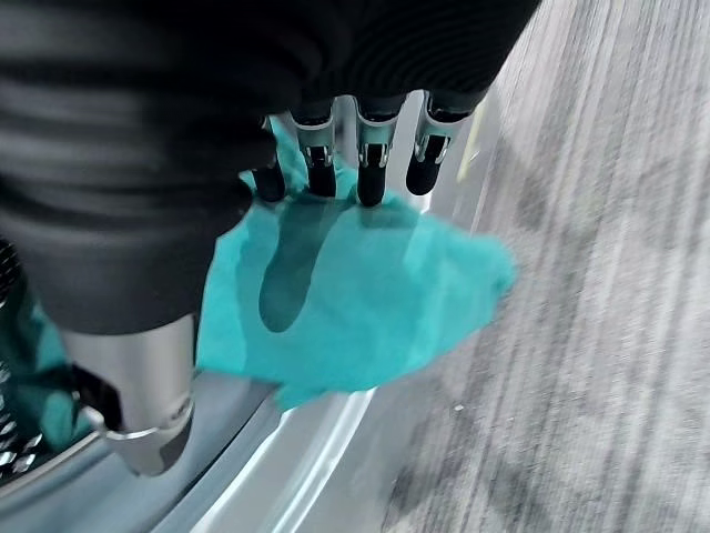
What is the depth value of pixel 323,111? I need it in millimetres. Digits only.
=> 127
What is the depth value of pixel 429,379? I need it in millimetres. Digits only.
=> 388
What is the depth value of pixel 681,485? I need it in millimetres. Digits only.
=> 299
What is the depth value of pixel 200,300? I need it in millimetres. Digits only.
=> 76
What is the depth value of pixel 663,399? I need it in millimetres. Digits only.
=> 317
